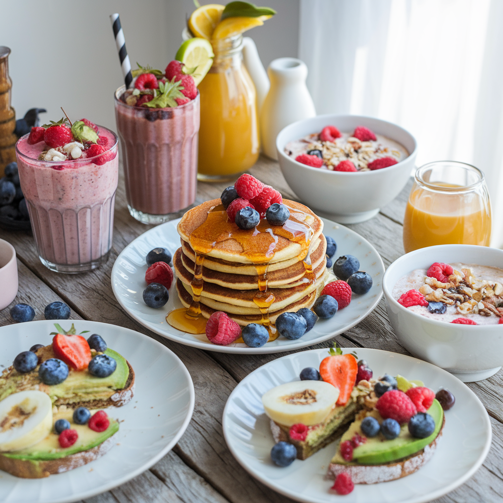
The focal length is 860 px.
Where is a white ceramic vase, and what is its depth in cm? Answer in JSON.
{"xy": [284, 101], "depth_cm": 102.9}
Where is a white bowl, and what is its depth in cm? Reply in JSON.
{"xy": [343, 184], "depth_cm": 88.8}
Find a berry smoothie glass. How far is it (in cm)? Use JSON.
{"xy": [69, 205], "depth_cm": 81.2}
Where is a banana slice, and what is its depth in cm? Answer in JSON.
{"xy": [300, 402], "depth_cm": 65.7}
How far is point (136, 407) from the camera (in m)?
0.689
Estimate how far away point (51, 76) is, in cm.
130.5
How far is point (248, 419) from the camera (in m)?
0.670
